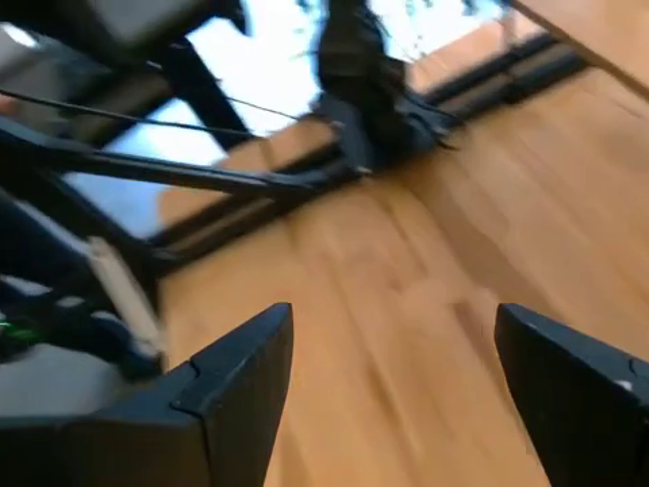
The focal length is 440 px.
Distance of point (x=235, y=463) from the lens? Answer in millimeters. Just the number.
71
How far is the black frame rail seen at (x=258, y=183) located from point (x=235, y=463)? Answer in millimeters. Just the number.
488
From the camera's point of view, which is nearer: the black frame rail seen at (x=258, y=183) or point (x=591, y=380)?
point (x=591, y=380)
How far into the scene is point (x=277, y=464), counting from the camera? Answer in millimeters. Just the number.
407
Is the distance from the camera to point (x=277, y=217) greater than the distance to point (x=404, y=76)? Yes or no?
yes
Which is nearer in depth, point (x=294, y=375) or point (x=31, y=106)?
point (x=294, y=375)
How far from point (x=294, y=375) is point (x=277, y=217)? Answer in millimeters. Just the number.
222
